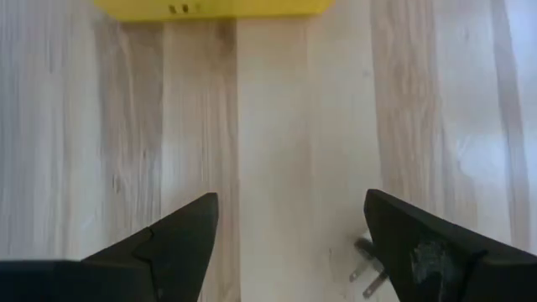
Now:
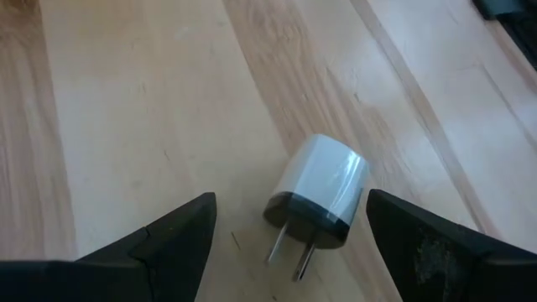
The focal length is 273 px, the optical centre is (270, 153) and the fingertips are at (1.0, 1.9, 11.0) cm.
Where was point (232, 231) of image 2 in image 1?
[330, 247]
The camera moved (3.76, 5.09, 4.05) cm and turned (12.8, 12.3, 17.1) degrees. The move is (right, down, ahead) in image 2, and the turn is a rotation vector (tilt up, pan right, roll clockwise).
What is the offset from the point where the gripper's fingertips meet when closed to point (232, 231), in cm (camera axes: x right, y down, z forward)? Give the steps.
Match in image 1: (330, 247)
Lens distortion: small
Without the rotation = (330, 247) rotated by (-12.8, -12.3, -17.1) degrees = (310, 301)
Disparity in x = 310 − 232 = 78 px
Pixels from centre = 310 − 270 = 40 px
Depth = (focal length × move right − pixels from centre × move ahead) / disparity = (273 × 3.76 − 40 × 4.05) / 78 = (1026.48 − 162) / 78 = 864.48 / 78 = 11.1 cm
Right of the camera = (x − centre x) × depth / focal length = (232 − 270) × 11.1 / 273 = -1.5 cm
Down from the camera = (y − centre y) × depth / focal length = (231 − 153) × 11.1 / 273 = 3.2 cm
Offset = (right, down, depth) − fingertips = (-1.5, 3.2, 11.1) − (1.0, 1.9, 11.0) = (-2.5, 1.3, 0.1) cm
Between the fingers? maybe
